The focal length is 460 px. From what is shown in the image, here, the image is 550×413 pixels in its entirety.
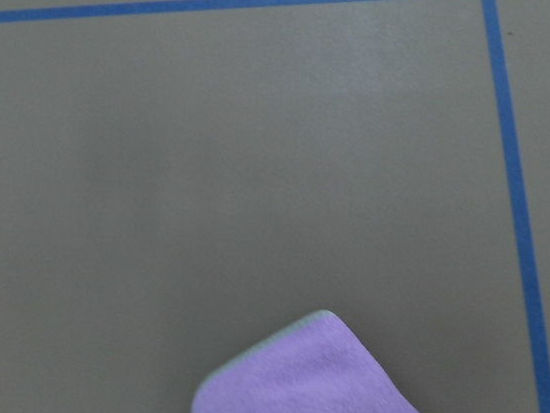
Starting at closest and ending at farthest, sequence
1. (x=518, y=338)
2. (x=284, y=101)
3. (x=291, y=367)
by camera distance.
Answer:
1. (x=291, y=367)
2. (x=518, y=338)
3. (x=284, y=101)

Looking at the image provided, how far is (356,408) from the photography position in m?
0.232

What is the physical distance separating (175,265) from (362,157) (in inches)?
5.56

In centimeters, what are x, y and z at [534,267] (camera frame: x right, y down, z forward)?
(16.1, 3.8, 28.9)

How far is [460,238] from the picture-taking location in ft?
0.967

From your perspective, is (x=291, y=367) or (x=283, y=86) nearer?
(x=291, y=367)

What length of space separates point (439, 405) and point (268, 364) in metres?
0.105

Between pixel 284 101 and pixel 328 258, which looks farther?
pixel 284 101

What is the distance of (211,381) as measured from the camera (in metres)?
0.262

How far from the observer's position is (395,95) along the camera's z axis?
0.320m

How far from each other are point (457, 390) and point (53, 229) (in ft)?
0.896

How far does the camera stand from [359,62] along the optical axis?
0.328 metres

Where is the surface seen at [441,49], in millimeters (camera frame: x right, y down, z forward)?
(116, -110, 328)

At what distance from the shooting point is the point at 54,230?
305mm

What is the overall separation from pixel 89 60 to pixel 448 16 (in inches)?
10.19

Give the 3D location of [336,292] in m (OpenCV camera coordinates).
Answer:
(0.038, 0.054, 0.289)

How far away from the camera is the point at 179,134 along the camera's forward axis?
1.045 ft

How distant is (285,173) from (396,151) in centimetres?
7.5

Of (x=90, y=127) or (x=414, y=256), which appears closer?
(x=414, y=256)

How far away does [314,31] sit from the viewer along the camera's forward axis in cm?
33.5

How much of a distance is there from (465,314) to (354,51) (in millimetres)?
191

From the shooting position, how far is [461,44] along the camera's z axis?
0.328 meters

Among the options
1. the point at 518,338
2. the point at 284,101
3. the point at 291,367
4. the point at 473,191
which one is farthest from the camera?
the point at 284,101
